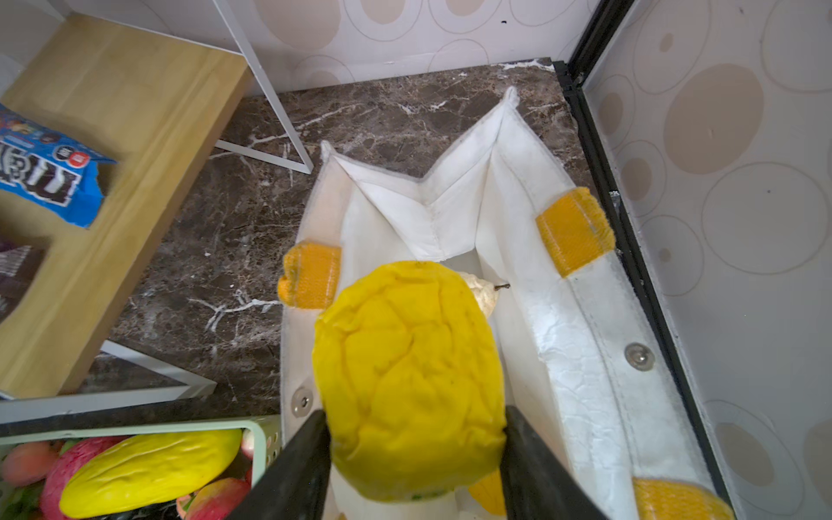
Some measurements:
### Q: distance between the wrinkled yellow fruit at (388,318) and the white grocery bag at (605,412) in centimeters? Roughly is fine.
15

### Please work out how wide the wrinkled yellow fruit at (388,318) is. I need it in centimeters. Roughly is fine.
5

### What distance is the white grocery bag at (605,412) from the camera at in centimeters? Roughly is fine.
16

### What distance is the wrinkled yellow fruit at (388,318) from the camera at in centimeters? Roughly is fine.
8

